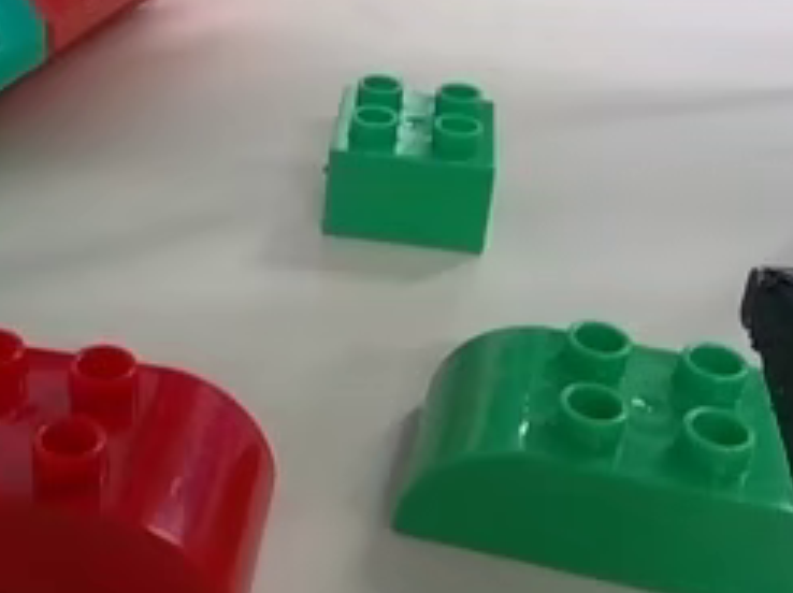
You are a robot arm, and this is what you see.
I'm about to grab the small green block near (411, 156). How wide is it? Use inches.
about 1.2 inches
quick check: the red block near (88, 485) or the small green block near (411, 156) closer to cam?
the red block
